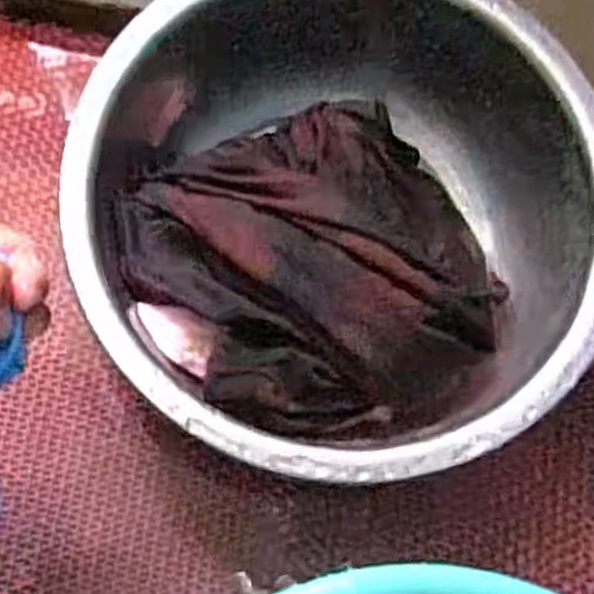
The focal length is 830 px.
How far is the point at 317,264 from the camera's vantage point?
0.47 metres

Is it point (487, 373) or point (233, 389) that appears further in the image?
point (487, 373)

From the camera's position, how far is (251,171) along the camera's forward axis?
19.74 inches

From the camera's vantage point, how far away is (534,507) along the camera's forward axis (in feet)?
1.86

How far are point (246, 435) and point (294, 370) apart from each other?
45mm

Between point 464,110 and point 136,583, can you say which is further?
point 464,110

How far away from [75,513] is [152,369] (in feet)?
0.42

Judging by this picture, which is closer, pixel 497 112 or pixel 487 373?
pixel 487 373

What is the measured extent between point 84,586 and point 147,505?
0.07 m

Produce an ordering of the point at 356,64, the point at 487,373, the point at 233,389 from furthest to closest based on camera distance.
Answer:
the point at 356,64
the point at 487,373
the point at 233,389

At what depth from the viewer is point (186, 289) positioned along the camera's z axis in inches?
19.20

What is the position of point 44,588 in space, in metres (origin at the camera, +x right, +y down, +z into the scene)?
(-0.160, 0.185, 0.502)

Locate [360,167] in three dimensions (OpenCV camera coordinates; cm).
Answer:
(3.6, -7.6, 51.4)

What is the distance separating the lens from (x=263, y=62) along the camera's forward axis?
0.55 metres

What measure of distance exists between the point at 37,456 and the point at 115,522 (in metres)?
0.07

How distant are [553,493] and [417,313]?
0.19 meters

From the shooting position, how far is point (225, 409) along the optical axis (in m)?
0.46

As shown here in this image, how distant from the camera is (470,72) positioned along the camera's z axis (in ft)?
1.89

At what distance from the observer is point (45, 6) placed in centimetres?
58.3

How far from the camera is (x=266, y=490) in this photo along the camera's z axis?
1.754 ft

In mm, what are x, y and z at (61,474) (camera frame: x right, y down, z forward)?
(-154, 116, 525)

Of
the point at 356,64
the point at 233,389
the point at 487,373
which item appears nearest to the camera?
the point at 233,389

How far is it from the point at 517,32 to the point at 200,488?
0.35 metres
